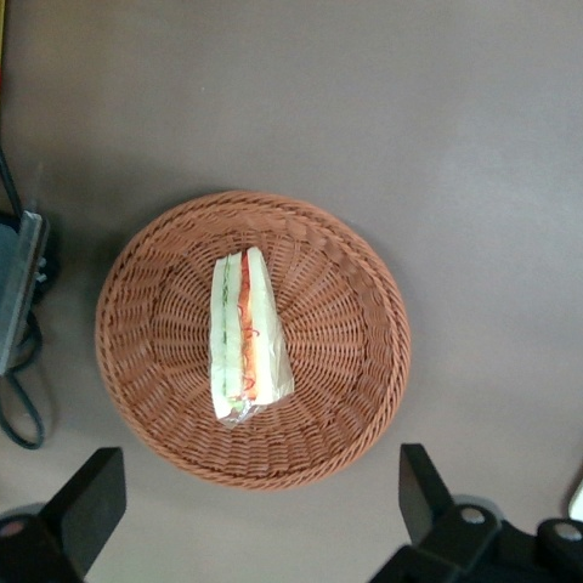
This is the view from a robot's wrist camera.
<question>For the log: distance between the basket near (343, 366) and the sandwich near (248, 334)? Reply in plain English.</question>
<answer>Just about 0.127 m.</answer>
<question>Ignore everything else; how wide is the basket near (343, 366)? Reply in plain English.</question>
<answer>0.291 m or so.</answer>
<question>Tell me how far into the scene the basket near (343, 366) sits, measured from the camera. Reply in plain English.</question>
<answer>0.483 m, roughly.</answer>
